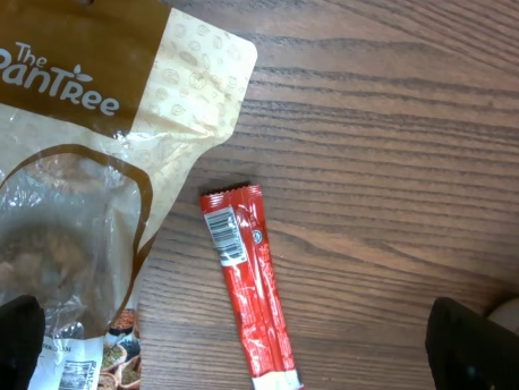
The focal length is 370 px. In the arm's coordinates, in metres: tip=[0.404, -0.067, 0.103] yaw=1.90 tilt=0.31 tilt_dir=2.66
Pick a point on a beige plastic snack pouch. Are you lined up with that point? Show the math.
Beige plastic snack pouch: pixel (57, 88)
Going straight down, the gripper lands at: (182, 200)
Gap right in the image ≈ -0.052 m
Gap up in the image ≈ 0.058 m
Image right, in the arm's axes = (cos(yaw), sin(yaw)) = (cos(1.90), sin(1.90)) = (-0.323, 0.946)
Image up, in the arm's axes = (-sin(yaw), cos(yaw)) = (-0.946, -0.323)
Move = gap right * image right + gap up * image up = -0.052 * (-0.323, 0.946) + 0.058 * (-0.946, -0.323) = (-0.038, -0.068) m
Target = tip + move = (0.404, -0.067) + (-0.038, -0.068) = (0.366, -0.135) m
Distance to move = sqrt((-0.038)^2 + (-0.068)^2) = 0.078 m
Lined up (within 0.02 m)? 0.078 >= 0.02, so no
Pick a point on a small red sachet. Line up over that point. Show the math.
Small red sachet: pixel (234, 212)
Going straight down, the gripper lands at: (182, 200)
Gap right in the image ≈ 0.027 m
Gap up in the image ≈ -0.005 m
Image right, in the arm's axes = (cos(yaw), sin(yaw)) = (cos(1.90), sin(1.90)) = (-0.323, 0.946)
Image up, in the arm's axes = (-sin(yaw), cos(yaw)) = (-0.946, -0.323)
Move = gap right * image right + gap up * image up = 0.027 * (-0.323, 0.946) + (-0.005) * (-0.946, -0.323) = (-0.004, 0.027) m
Target = tip + move = (0.404, -0.067) + (-0.004, 0.027) = (0.400, -0.040) m
Distance to move = sqrt((-0.004)^2 + 0.027^2) = 0.027 m
Lined up already (within 0.02 m)? 0.027 >= 0.02, so no
